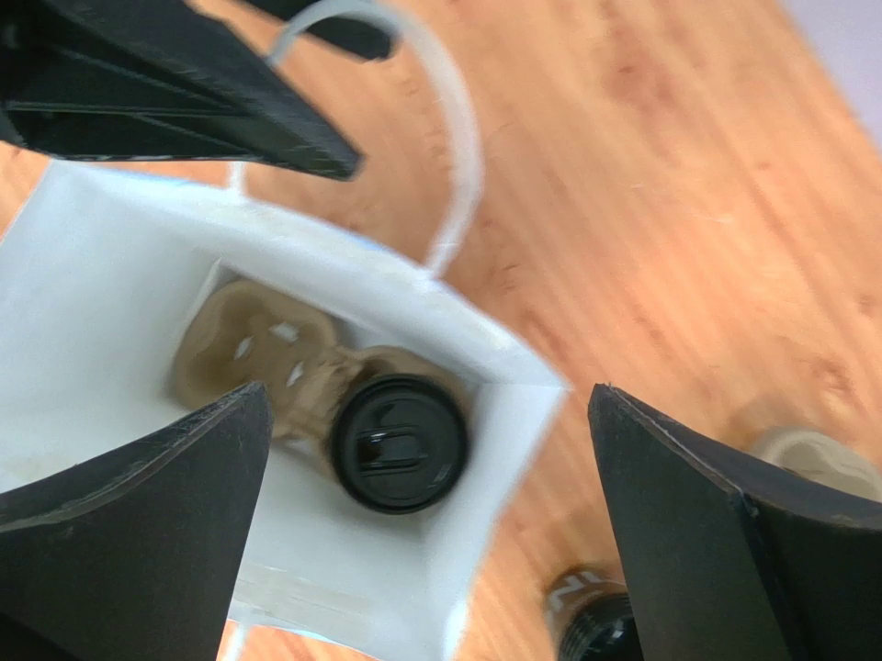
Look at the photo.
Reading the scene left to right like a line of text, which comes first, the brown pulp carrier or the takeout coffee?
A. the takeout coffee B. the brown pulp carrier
B

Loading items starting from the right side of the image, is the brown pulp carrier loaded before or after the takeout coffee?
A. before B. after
B

